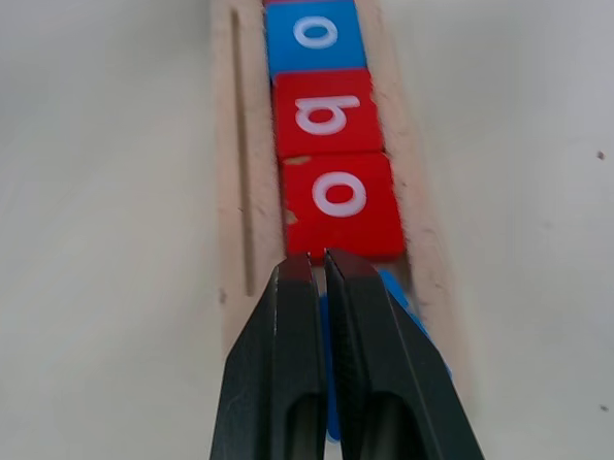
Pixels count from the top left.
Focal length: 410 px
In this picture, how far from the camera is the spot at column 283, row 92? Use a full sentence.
The z-distance from the camera to the spot at column 283, row 92 is 12.0 centimeters.

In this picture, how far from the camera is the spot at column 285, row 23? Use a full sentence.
The z-distance from the camera to the spot at column 285, row 23 is 13.1 centimeters.

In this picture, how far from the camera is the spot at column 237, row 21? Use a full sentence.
The z-distance from the camera to the spot at column 237, row 21 is 13.9 centimeters.

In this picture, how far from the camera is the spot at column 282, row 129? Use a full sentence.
The z-distance from the camera to the spot at column 282, row 129 is 11.5 centimeters.

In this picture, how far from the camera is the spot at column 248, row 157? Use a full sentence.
The z-distance from the camera to the spot at column 248, row 157 is 12.0 centimeters.

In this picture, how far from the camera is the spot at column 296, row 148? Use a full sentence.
The z-distance from the camera to the spot at column 296, row 148 is 11.2 centimeters.

